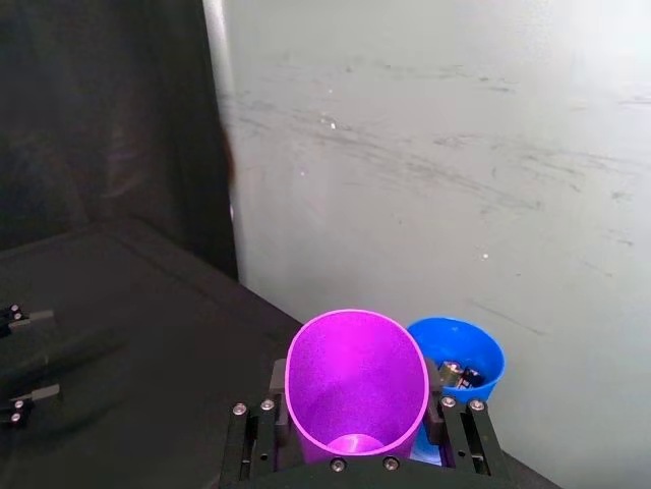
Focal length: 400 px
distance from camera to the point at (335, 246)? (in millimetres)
848 millimetres.

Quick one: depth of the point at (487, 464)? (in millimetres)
118 millimetres.

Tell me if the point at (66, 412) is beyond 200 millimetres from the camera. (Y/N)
Y.

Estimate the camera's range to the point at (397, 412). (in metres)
0.166 metres.

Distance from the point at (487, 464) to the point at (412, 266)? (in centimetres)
60.9 centimetres.

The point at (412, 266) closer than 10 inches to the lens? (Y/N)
N.

